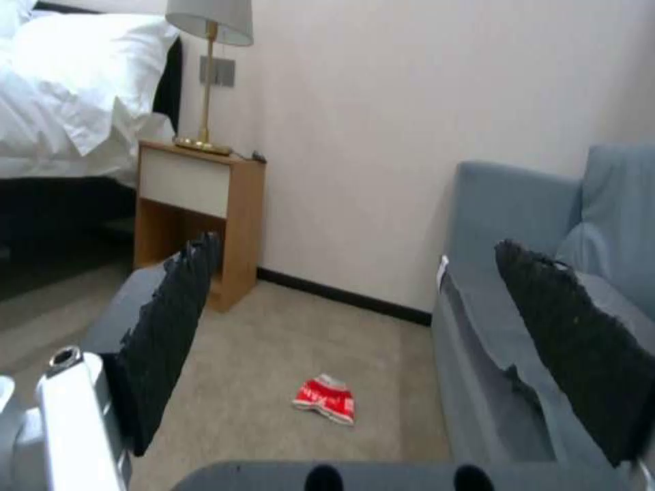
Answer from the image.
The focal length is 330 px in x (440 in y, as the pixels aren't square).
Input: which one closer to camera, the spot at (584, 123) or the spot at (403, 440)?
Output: the spot at (403, 440)
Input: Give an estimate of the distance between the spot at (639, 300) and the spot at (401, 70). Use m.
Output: 1.02m
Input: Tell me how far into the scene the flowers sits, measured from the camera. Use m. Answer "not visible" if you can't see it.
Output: not visible
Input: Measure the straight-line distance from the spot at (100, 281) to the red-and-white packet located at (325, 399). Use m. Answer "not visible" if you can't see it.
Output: 1.00m
